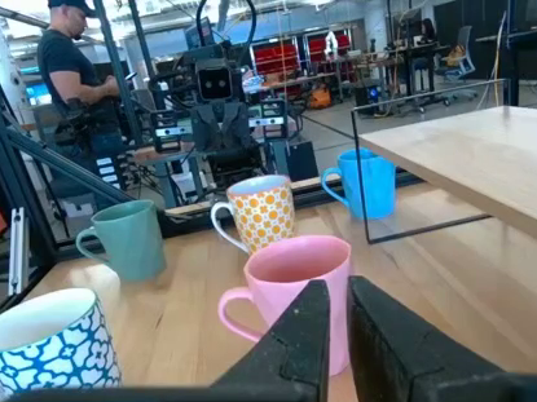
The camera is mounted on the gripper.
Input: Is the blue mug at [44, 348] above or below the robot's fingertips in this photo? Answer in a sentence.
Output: In the photo, the blue mug at [44, 348] is below the robot's fingertips.
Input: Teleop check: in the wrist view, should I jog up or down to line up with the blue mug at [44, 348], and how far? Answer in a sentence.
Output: The vertical component of the blue mug at [44, 348]'s offset from the gripper axis, in the wrist image, is 124 millimeters down.
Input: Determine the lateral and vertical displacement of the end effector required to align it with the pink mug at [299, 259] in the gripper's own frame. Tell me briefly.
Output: It's 2 millimeters left and 88 millimeters down.
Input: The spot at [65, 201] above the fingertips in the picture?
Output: Yes.
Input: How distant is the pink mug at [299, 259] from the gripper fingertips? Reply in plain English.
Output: Straight-line range from the fingertips to the pink mug at [299, 259]: 242 millimeters.
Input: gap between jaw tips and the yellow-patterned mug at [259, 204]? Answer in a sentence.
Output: The distance from the fingertips to the yellow-patterned mug at [259, 204] is 427 millimeters.
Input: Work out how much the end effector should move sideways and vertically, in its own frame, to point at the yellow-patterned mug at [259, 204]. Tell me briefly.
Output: Move 48 millimeters left and 97 millimeters down.
